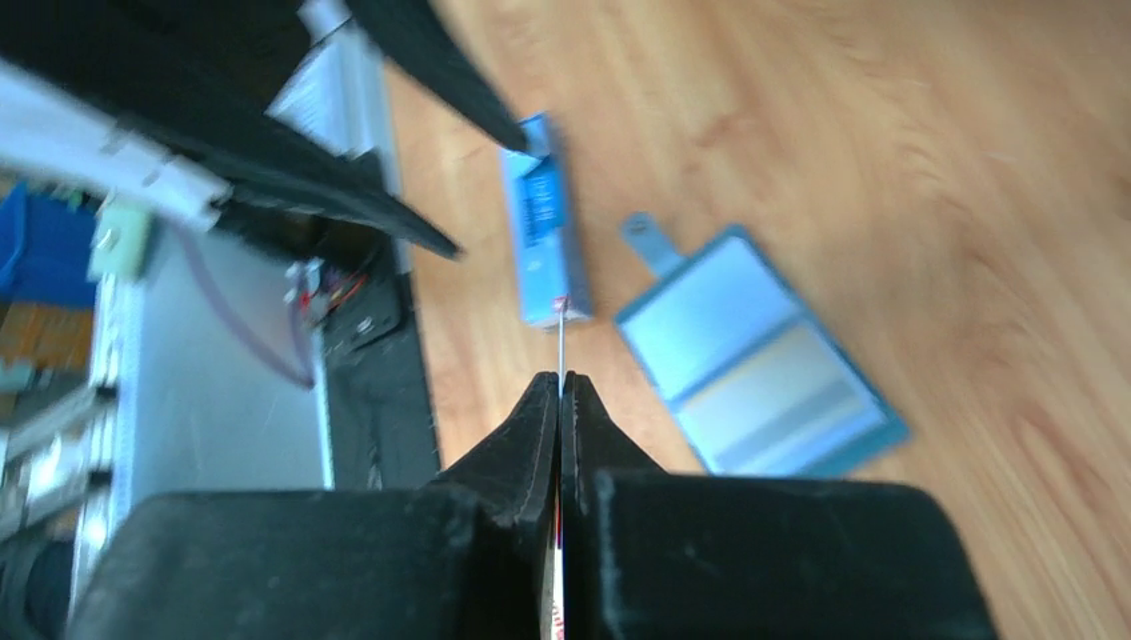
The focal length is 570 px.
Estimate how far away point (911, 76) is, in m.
0.34
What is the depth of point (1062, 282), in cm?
27.8
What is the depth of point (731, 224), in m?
0.37
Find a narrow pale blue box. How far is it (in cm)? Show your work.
Location: (535, 180)
Edges: (511, 226), (573, 215)
Apparent span = √((573 - 511)² + (226 - 215)²) = 63 px
Physical span ≈ 4.6 cm
Depth = focal length × physical span / apparent span = 570 × 4.6 / 63 = 41.6 cm
